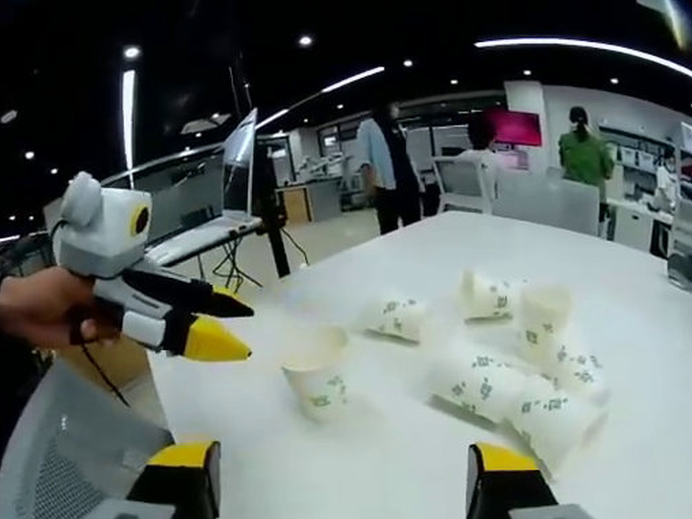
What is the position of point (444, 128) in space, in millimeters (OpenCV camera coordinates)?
(1755, -2428, 4600)

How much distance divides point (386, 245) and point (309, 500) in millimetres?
699

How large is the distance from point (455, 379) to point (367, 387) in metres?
0.110

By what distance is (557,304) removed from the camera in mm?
264

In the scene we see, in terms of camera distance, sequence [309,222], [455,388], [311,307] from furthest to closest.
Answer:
[309,222]
[311,307]
[455,388]

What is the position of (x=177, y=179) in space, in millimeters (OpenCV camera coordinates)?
(-3379, -1780, 4988)

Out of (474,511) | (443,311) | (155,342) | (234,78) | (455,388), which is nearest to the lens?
(474,511)

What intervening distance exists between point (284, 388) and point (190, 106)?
5241 mm

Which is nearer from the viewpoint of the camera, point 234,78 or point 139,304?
point 139,304

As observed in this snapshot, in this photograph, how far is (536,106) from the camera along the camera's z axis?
10.428ft

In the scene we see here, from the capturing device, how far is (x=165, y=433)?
25.6 centimetres

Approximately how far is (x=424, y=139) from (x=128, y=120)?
195.49 inches

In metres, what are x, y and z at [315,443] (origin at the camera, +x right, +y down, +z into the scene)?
(-0.030, 0.177, 0.235)

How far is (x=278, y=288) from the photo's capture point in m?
0.625

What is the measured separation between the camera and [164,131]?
413.5cm

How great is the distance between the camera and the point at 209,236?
560 mm

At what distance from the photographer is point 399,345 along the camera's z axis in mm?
371

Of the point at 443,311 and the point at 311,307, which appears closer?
the point at 443,311

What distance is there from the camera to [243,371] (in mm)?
357

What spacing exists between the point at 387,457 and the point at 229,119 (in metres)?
5.897

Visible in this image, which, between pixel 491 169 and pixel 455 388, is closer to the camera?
pixel 455 388

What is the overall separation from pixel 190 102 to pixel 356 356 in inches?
202.37

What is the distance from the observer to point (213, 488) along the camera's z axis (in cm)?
6.7
